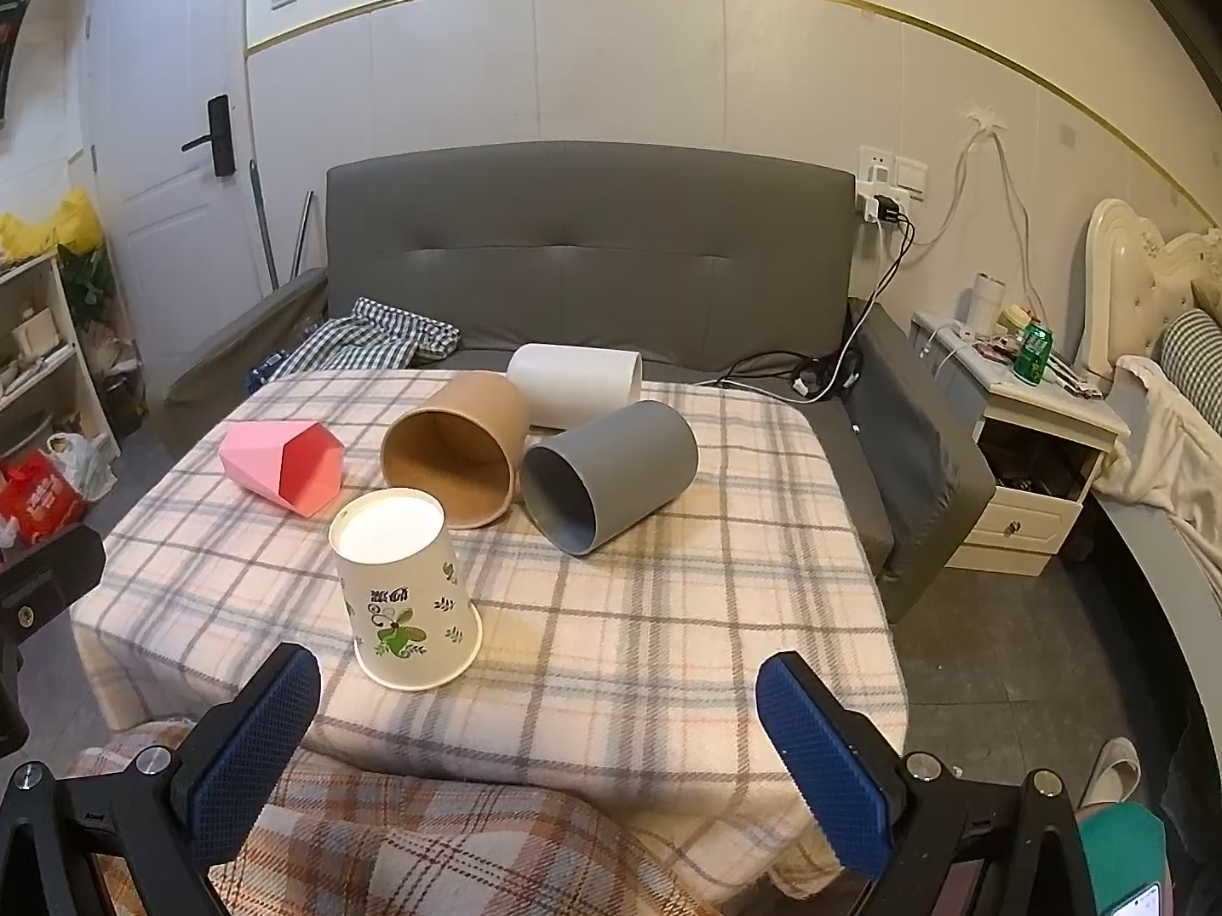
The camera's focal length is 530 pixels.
Would `dist(the white cup seen at <415, 624>) > dist(the brown cup seen at <457, 447>)` evaluate to true, with dist measured from the camera? Answer in JSON. -> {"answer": "no"}
If the camera's view of one object were obstructed by the other after lining them up, which would be getting obstructed, the white cup seen at <415, 624> or the brown cup seen at <457, 447>? Answer in JSON. -> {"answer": "the brown cup"}
If a banner gradually covered the image from the bottom up, which of the white cup seen at <415, 624> or the brown cup seen at <457, 447> would be hidden first? Answer in JSON. -> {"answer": "the white cup"}
